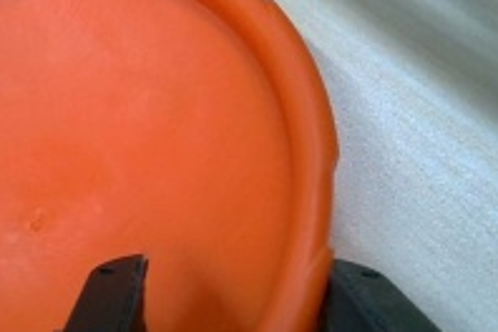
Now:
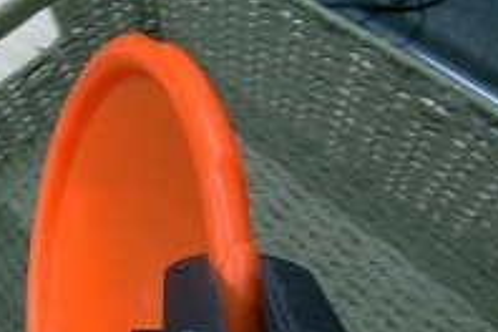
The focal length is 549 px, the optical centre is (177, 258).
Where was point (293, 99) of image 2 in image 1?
out of view
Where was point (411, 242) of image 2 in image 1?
out of view
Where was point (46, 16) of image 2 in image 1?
out of view
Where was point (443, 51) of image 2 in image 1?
out of view
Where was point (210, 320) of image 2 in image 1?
on the gripper
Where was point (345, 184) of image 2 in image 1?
out of view
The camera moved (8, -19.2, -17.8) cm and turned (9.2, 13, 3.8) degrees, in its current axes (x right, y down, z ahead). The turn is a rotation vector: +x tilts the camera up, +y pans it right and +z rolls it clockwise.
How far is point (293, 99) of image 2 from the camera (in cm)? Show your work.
Match in image 1: out of view, so can't triangulate
Depth ≈ 38.7 cm
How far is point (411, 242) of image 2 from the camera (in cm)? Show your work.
Match in image 1: out of view, so can't triangulate
Depth ≈ 36.9 cm
